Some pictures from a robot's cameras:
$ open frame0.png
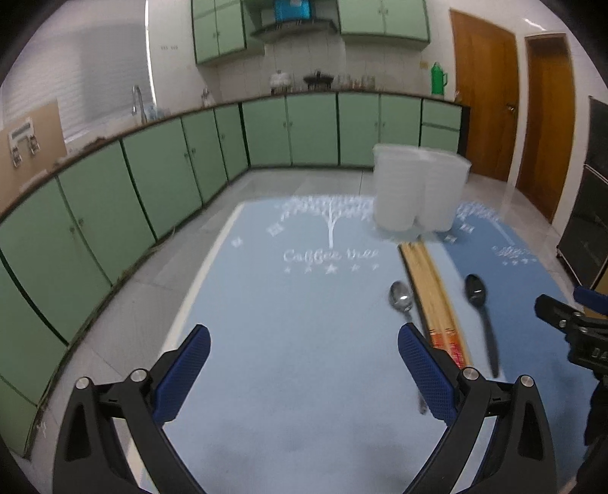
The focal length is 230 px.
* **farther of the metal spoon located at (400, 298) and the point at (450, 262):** the point at (450, 262)
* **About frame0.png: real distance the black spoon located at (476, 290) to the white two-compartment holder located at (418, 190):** 0.169m
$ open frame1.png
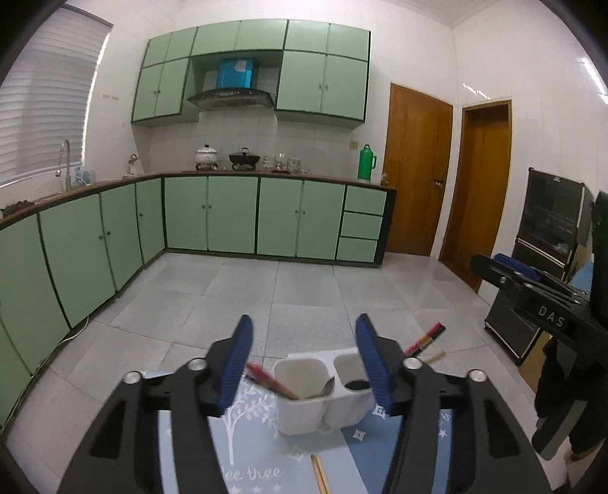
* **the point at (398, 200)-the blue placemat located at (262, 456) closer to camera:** the blue placemat located at (262, 456)
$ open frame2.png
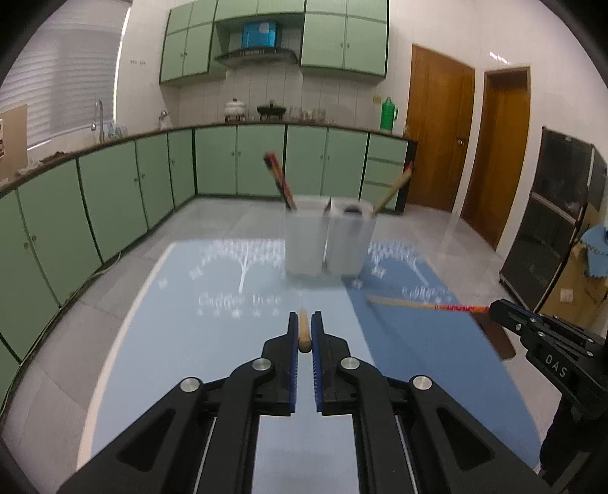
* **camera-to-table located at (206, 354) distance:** 0.257m
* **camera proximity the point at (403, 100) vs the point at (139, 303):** the point at (139, 303)
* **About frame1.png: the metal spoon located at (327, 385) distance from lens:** 0.252m
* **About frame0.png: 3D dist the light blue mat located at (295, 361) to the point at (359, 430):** 0.088m
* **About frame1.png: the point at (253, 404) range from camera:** 0.330m
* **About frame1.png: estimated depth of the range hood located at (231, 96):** 1.631m
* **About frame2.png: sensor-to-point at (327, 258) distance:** 0.416m
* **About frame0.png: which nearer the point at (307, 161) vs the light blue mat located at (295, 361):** the light blue mat located at (295, 361)
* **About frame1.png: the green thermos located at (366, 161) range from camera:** 1.871m
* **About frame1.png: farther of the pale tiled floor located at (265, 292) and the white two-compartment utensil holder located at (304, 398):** the pale tiled floor
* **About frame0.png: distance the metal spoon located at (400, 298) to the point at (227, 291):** 0.207m
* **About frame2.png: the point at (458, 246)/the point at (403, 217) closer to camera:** the point at (458, 246)
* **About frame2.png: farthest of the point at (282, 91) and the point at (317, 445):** the point at (282, 91)
